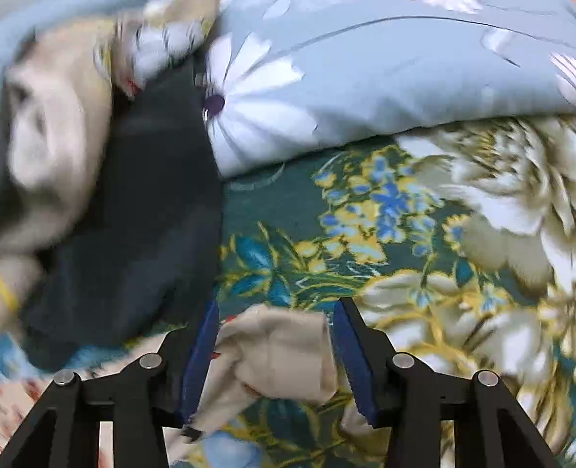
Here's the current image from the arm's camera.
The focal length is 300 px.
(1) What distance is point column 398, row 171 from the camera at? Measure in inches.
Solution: It's 9.8 in away.
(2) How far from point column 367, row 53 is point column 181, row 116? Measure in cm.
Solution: My estimate is 18.4 cm.
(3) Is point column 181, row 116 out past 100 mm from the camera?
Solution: Yes.
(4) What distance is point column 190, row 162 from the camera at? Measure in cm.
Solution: 24.3 cm.
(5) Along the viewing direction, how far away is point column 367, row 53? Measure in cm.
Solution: That's 23.9 cm.
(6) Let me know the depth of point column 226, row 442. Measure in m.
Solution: Somewhere near 0.188 m.
